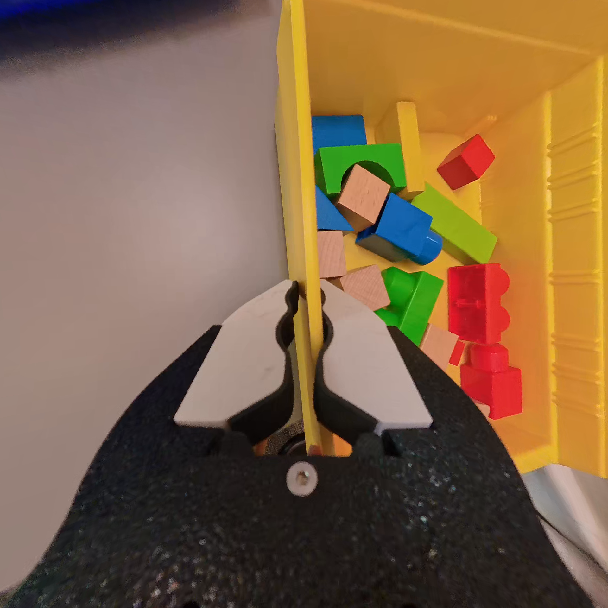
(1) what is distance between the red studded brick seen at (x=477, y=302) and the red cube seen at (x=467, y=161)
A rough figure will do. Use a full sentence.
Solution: The 3D distance between the red studded brick seen at (x=477, y=302) and the red cube seen at (x=467, y=161) comes to 11 centimetres.
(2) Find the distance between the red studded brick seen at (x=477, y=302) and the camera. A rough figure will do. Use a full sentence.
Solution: From the lens, the red studded brick seen at (x=477, y=302) is about 20 centimetres away.
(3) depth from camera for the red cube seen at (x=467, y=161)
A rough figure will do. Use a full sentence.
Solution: Measured from the camera, the red cube seen at (x=467, y=161) is 19 centimetres away.
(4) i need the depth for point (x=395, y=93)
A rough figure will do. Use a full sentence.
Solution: Looking through the camera, point (x=395, y=93) is about 17 centimetres away.
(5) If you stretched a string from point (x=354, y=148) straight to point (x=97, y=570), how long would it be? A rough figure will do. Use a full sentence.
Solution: A string stretched from point (x=354, y=148) to point (x=97, y=570) would measure 20 centimetres.
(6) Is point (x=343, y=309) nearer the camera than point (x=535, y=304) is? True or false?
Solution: True
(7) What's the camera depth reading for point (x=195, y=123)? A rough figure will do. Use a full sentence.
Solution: Looking through the camera, point (x=195, y=123) is about 17 centimetres away.
